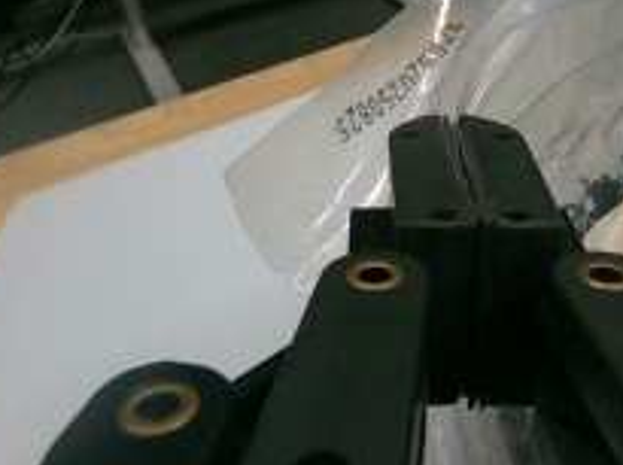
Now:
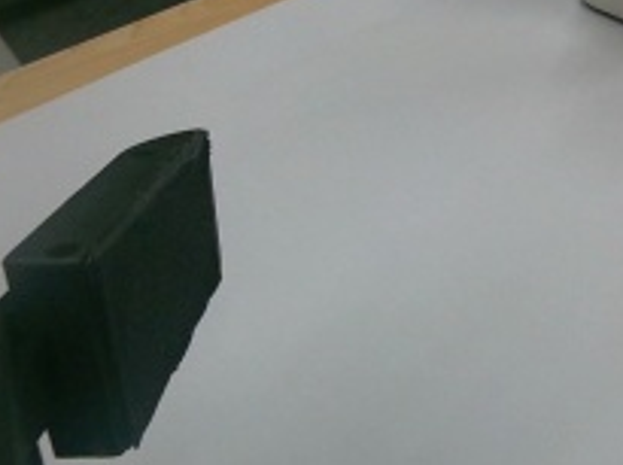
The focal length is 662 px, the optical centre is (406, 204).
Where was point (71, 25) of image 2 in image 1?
[220, 47]
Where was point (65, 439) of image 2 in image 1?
on the gripper
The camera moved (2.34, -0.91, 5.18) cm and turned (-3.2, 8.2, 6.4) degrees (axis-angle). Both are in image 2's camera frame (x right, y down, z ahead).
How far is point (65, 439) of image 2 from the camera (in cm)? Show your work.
Match in image 1: it moves with the camera, so can't triangulate
Depth by eye ≈ 7.8 cm
